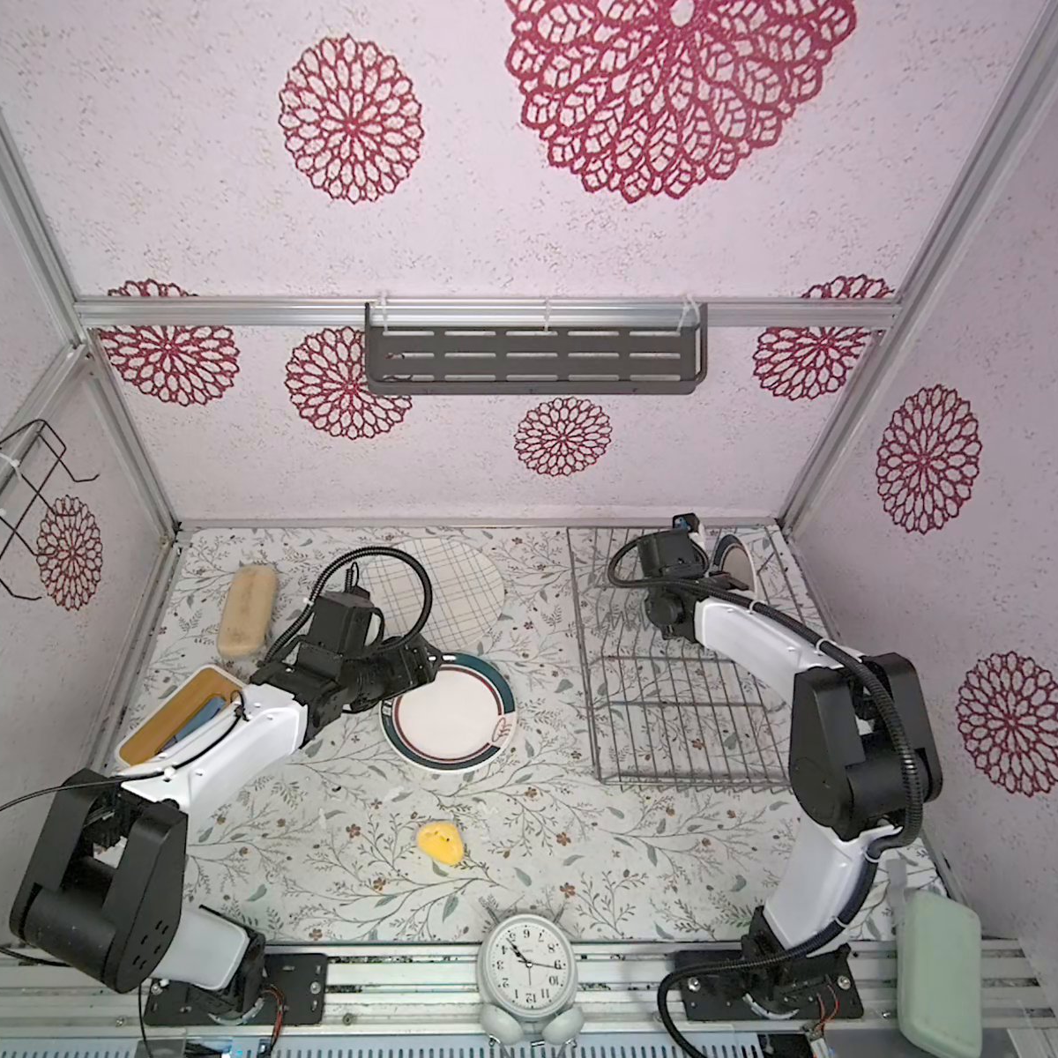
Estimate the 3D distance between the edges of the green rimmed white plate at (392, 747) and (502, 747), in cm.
15.5
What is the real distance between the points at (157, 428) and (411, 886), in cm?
83.2
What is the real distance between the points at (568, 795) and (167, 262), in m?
0.919
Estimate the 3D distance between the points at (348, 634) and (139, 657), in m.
0.556
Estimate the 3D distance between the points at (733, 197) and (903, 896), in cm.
89.8
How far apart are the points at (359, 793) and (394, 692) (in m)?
0.210
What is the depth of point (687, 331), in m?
0.947
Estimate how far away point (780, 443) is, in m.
1.153
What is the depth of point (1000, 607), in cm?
81.9
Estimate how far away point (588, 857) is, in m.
0.859
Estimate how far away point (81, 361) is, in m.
0.939
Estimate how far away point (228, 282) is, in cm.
92.2
